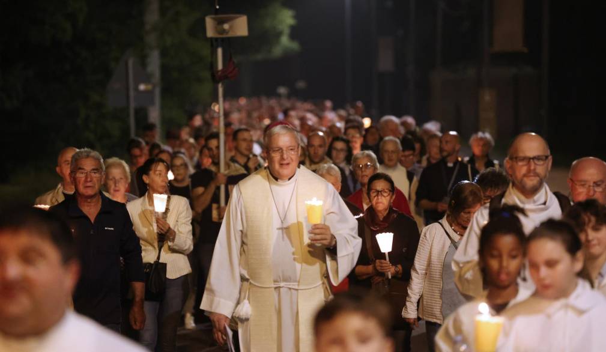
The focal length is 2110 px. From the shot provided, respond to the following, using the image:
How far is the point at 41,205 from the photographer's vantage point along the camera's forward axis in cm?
1514

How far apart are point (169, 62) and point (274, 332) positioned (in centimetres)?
5572

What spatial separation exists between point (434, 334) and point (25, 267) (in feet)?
30.1

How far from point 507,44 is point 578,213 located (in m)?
30.3

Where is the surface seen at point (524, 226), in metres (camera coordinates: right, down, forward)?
(1.10, 0.25, 10.44)

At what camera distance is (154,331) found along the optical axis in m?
17.2

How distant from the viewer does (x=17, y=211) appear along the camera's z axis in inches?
262

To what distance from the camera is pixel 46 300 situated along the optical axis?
20.8 feet

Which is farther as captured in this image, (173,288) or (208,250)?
(208,250)

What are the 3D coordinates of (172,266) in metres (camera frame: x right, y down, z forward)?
(-1.08, 0.75, 17.41)

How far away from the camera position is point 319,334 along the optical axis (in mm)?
7422

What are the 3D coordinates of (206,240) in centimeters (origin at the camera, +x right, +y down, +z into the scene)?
(-100, 67, 2192)

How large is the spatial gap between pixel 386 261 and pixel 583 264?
6.49 meters

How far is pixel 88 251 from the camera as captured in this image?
14.7m

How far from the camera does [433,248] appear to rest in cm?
1504

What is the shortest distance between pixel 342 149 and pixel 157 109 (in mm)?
25593

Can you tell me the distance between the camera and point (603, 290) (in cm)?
1142

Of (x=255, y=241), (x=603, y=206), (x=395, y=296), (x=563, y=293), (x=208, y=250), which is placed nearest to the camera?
(x=563, y=293)

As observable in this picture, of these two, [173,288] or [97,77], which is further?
[97,77]

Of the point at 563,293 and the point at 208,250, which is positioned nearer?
the point at 563,293

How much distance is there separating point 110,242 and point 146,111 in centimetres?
4889

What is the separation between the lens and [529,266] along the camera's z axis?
8711 millimetres

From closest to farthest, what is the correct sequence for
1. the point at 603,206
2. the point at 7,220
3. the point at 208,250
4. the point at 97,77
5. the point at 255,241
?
the point at 7,220 < the point at 603,206 < the point at 255,241 < the point at 208,250 < the point at 97,77
